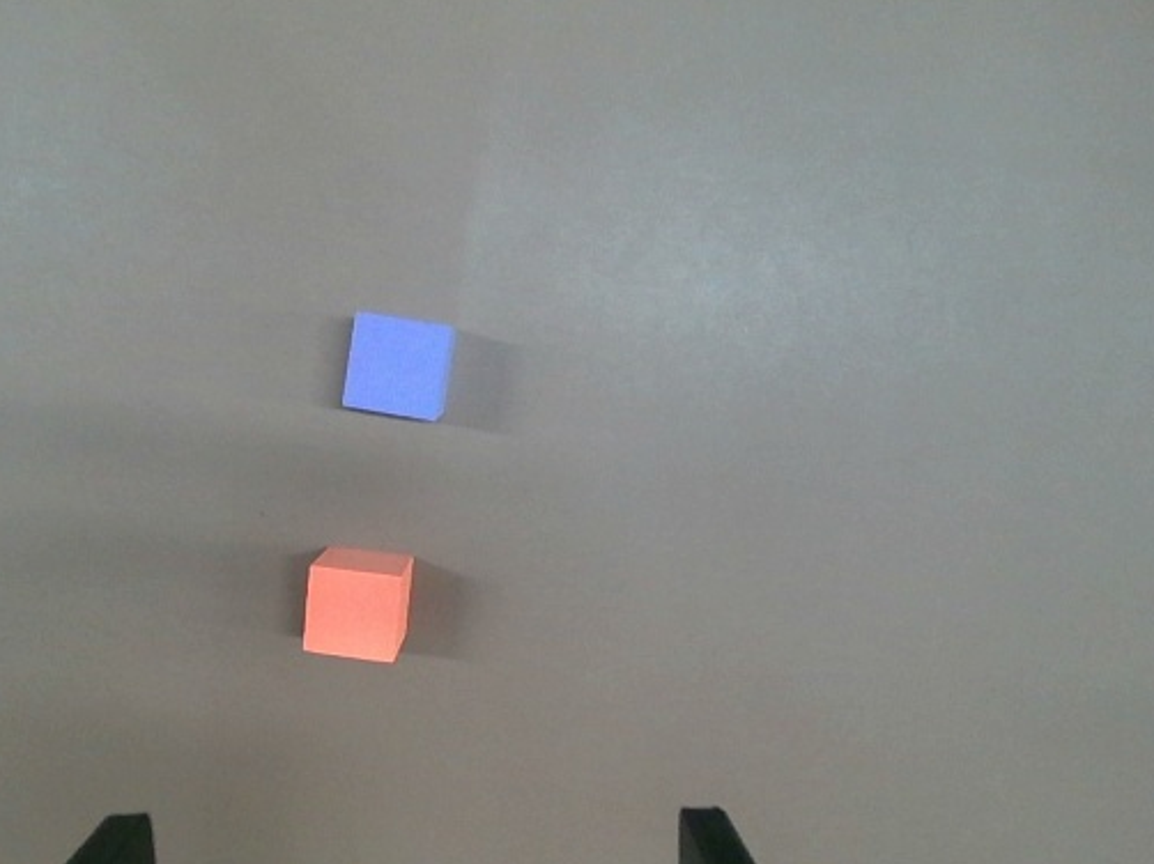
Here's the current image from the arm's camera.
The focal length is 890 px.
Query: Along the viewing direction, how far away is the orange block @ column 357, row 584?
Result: 589 mm
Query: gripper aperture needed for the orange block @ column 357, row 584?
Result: 66 mm
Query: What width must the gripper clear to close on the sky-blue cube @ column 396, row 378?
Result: 64 mm
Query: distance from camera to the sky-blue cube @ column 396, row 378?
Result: 563 mm
